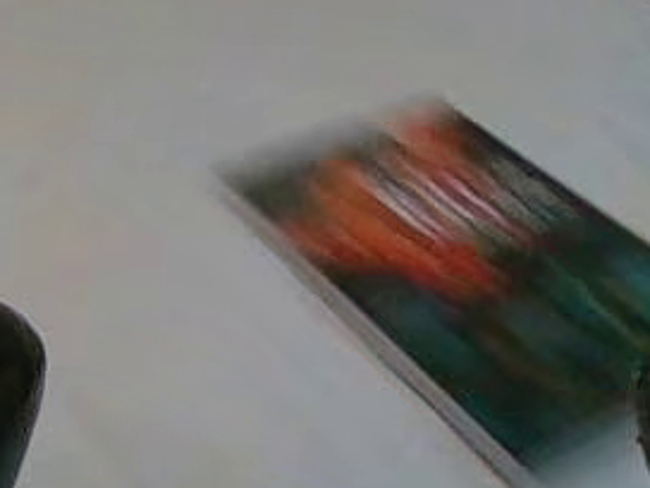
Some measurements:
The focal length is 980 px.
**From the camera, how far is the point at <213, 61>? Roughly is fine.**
Roughly 0.59 metres.

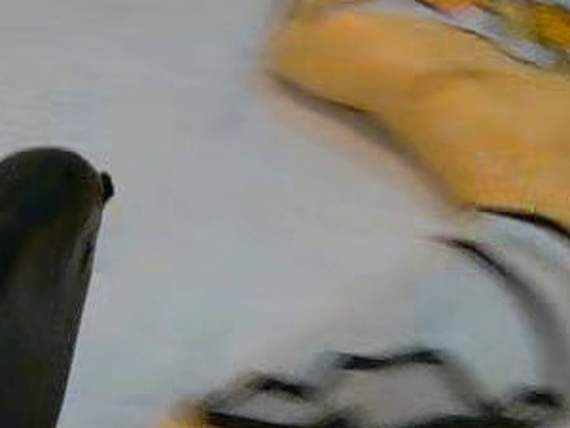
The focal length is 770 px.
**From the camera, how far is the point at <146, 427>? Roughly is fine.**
Roughly 0.29 metres.

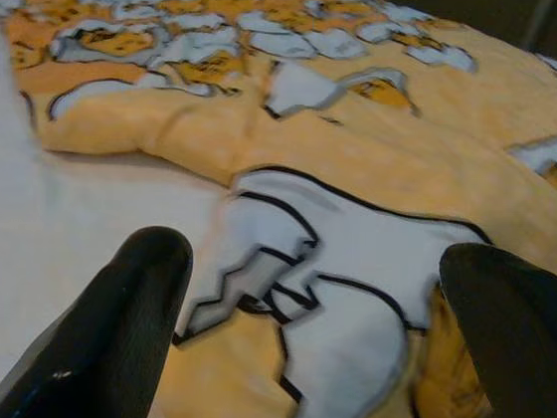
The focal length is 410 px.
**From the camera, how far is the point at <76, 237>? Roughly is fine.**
Roughly 0.32 metres.

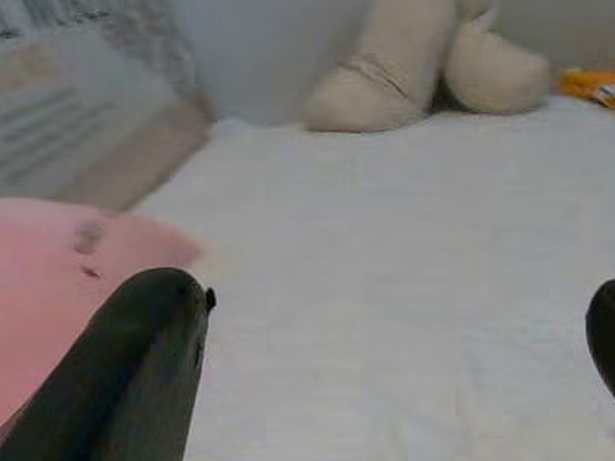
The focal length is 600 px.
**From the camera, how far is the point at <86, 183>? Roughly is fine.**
Roughly 0.82 metres.

